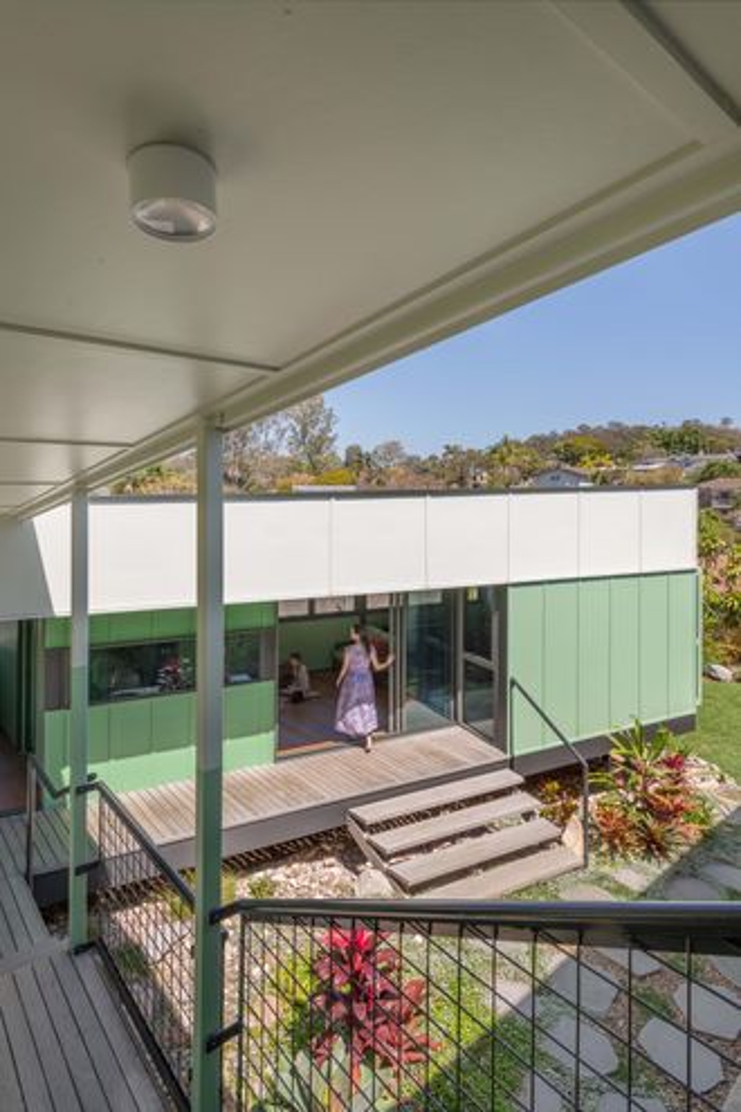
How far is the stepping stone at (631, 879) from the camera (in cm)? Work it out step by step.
Opposite edges: (613, 874), (654, 874)
Real size ≈ 37.2 cm
Size in pixels = 654 − 613 = 41 px
Focal length ≈ 670 px
Depth = focal length × real size / size in pixels = 670 × 37.2 / 41 = 607.9 cm
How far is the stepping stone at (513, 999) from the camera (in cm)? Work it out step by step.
Opposite edges: (505, 978), (505, 1015)
Real size ≈ 25.5 cm
Size in pixels = 1015 − 978 = 37 px
Depth = focal length × real size / size in pixels = 670 × 25.5 / 37 = 461.8 cm
